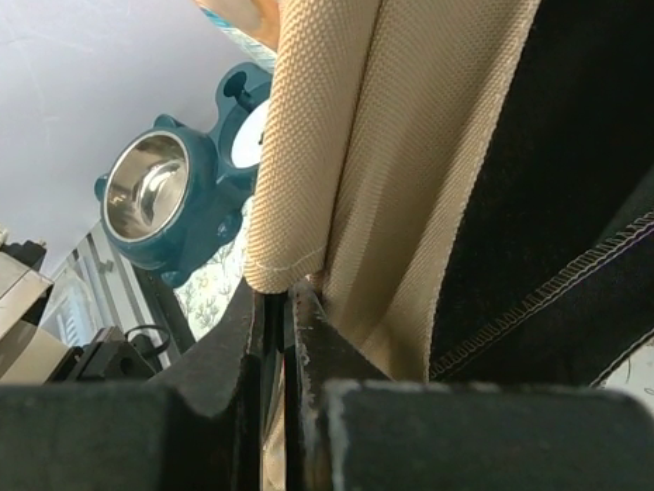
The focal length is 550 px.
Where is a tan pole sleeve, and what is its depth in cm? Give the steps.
Location: (310, 87)
Edge pixels: (274, 87), (355, 105)
Size in pixels = sqrt((355 - 274)**2 + (105 - 87)**2) = 83 px
True size ~ 1.5 cm
Distance from the camera = focal length * true size / size in pixels = 550 * 1.5 / 83 = 9.9 cm
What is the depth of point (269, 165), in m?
0.10
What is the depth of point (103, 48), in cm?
58.4
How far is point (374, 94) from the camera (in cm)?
10.4
